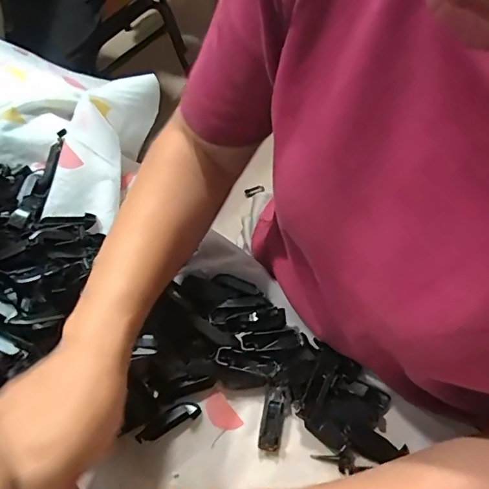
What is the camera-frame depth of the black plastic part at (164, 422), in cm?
36.3
